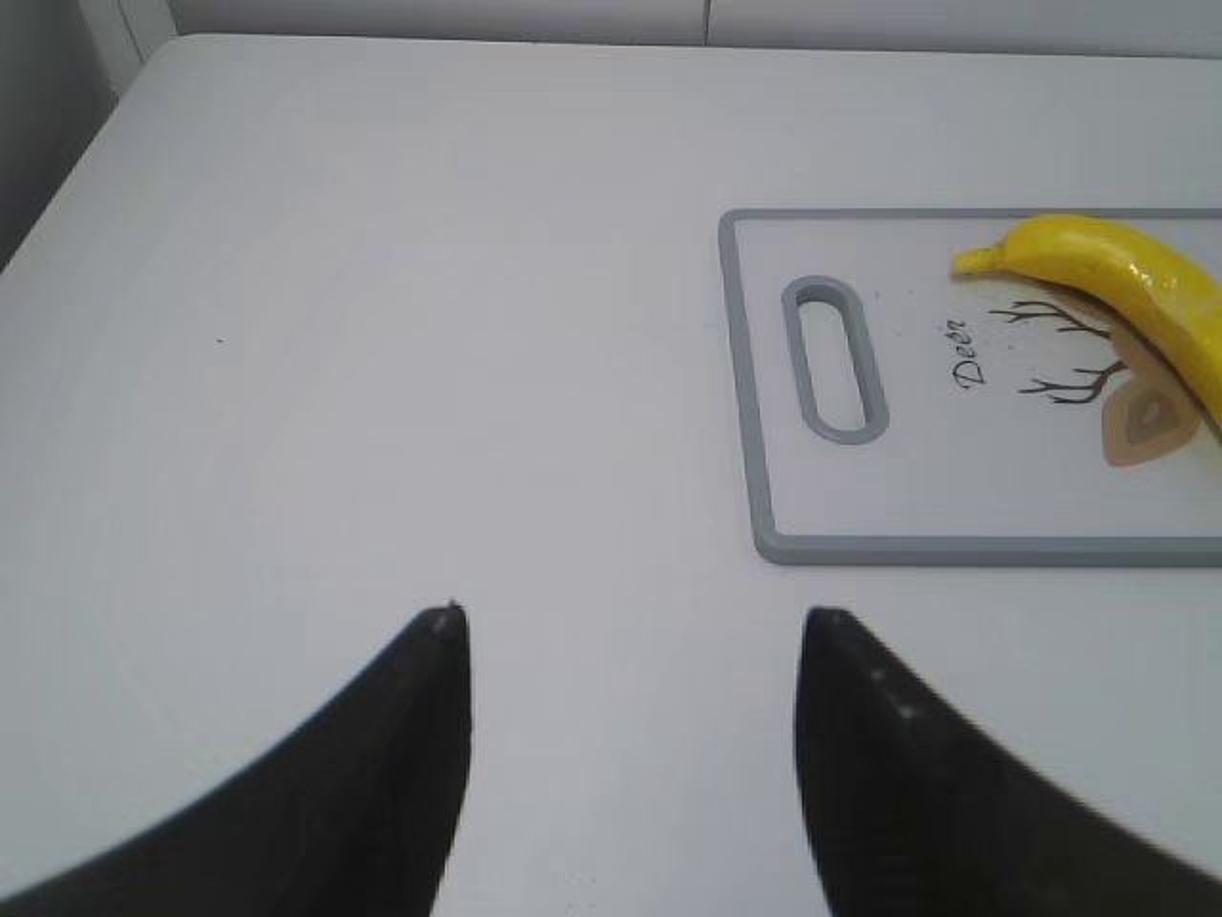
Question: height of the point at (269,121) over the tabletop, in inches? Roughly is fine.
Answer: approx. 0 in

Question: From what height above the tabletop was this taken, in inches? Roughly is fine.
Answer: approx. 13 in

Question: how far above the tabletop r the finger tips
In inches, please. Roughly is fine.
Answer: approx. 9 in

